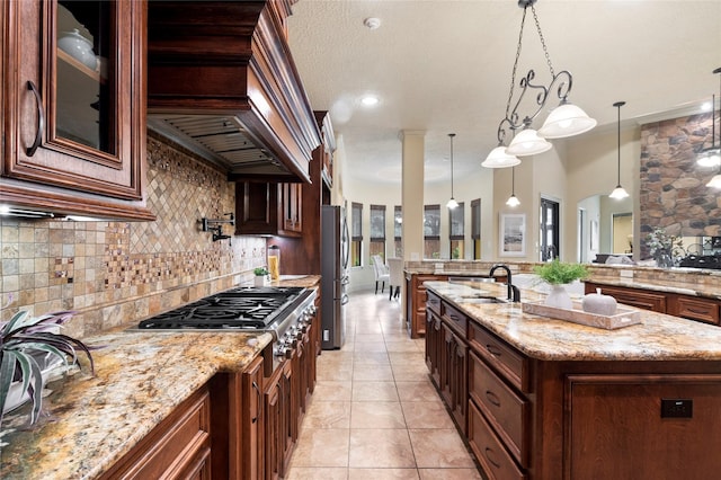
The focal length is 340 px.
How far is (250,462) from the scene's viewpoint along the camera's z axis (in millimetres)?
1147

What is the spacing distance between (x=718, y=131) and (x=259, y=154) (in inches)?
269

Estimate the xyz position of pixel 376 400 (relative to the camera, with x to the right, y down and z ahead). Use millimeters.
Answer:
(134, 1322, 2801)

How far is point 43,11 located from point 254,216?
7.14 feet

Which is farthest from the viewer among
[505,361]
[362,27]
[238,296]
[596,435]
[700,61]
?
[700,61]

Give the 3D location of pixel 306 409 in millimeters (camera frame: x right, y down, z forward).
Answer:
(-406, 1285, 2578)

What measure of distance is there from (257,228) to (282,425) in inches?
62.1

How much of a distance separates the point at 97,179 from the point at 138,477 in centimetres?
70

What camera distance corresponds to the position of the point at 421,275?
4824 mm

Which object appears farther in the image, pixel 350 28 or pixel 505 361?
pixel 350 28

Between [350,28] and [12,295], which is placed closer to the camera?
[12,295]

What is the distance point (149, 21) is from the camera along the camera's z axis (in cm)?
118

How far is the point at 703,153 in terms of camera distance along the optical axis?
14.3 feet

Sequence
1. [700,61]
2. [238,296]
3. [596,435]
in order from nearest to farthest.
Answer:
[596,435] < [238,296] < [700,61]

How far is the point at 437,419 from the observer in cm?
249

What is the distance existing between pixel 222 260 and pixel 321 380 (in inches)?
58.4

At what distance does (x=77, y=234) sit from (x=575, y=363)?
191 centimetres

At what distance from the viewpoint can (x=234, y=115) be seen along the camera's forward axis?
4.29ft

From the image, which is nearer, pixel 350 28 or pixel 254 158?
pixel 254 158

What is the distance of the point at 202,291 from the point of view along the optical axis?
86.1 inches

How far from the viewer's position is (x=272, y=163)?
2391mm

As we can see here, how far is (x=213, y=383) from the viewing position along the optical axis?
3.47 feet

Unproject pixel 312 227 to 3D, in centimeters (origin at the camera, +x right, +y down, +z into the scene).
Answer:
(-55, -15, 387)
